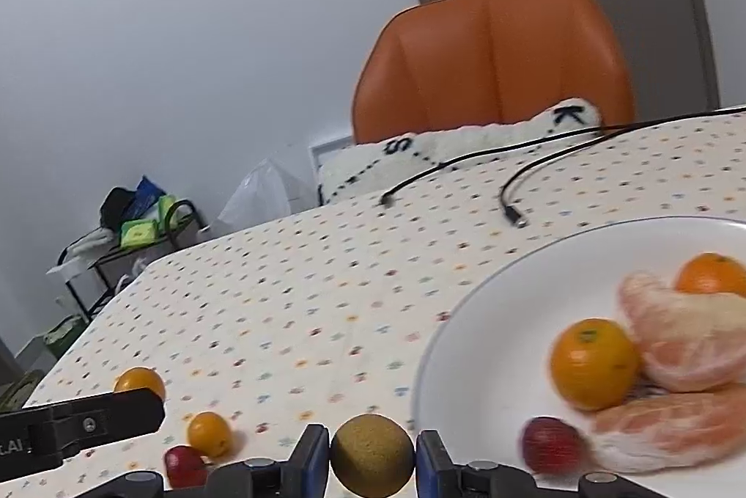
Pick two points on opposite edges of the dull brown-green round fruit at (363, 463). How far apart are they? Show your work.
Actual size ≈ 2.0 cm
Edges: (341, 482), (403, 430)
Apparent size = √((403 - 341)² + (482 - 430)²) = 81 px
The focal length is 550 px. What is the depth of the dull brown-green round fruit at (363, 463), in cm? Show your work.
Distance = focal length · actual size / apparent size = 550 · 2.0 / 81 = 13.6 cm
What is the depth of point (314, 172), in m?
1.761
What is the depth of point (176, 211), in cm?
185.9
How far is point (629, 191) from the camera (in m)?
0.372
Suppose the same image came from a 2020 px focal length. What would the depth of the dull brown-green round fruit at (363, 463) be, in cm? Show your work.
Distance = focal length · actual size / apparent size = 2020 · 2.0 / 81 = 49.9 cm
